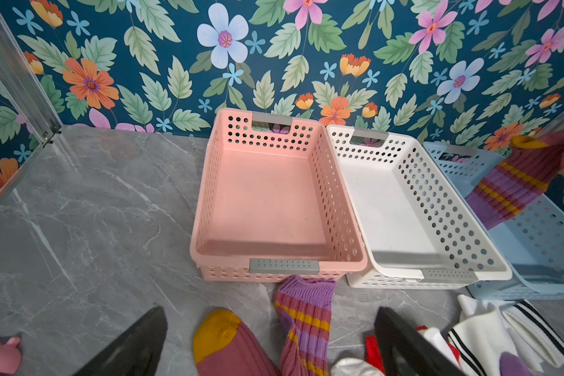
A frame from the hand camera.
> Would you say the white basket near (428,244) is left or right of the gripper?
I'm going with right.
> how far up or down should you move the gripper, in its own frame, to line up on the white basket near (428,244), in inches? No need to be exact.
It's 7 in down.
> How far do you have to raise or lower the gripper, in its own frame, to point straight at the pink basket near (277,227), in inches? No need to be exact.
Go 5 in down.
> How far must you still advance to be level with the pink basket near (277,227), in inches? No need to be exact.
Looks like 9 in.
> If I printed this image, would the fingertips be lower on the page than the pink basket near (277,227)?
Yes.
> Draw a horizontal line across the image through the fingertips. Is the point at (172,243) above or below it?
In the image, the point at (172,243) is above the fingertips.
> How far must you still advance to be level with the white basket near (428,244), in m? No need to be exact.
About 0.26 m along the axis.
